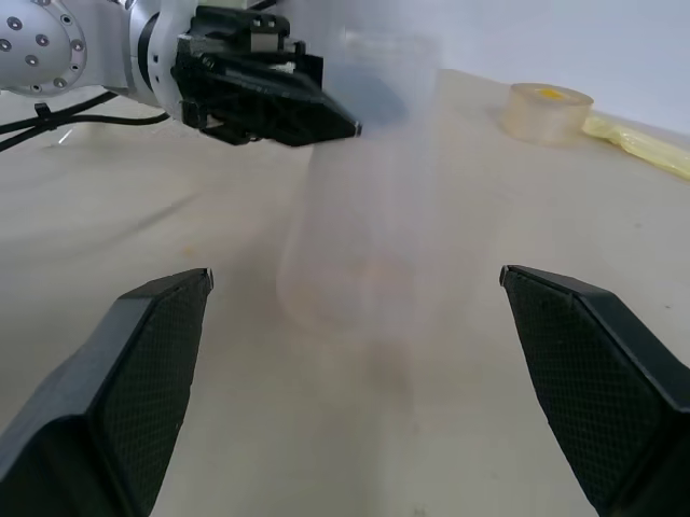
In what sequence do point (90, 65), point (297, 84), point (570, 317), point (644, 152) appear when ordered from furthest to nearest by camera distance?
1. point (644, 152)
2. point (90, 65)
3. point (297, 84)
4. point (570, 317)

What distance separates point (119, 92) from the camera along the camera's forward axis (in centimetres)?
24.9

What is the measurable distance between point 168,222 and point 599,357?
293mm

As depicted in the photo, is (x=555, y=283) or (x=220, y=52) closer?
(x=555, y=283)

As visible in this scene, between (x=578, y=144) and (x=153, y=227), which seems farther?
(x=578, y=144)

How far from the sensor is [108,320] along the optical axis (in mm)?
69

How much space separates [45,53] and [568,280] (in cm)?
25.8

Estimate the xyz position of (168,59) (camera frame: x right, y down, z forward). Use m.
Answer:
(-0.082, -0.096, 0.204)

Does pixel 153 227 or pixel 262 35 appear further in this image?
pixel 153 227

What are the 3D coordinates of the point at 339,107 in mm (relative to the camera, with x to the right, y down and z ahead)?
(0, -57, 161)

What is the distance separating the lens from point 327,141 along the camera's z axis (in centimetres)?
17.3

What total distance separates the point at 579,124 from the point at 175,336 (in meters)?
0.535

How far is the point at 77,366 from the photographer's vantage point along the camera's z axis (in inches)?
2.39

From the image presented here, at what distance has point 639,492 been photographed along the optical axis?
0.061 metres

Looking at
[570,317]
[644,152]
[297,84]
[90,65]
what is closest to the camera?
[570,317]

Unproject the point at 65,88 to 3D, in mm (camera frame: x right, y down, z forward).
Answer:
(-149, -92, 229)

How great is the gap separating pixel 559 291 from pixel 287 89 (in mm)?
126

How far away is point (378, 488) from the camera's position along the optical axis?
0.156 m

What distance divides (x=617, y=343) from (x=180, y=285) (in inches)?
3.07

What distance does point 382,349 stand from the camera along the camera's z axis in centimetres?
21.2

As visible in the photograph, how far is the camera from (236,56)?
0.572 feet

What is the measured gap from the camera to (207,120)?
196mm
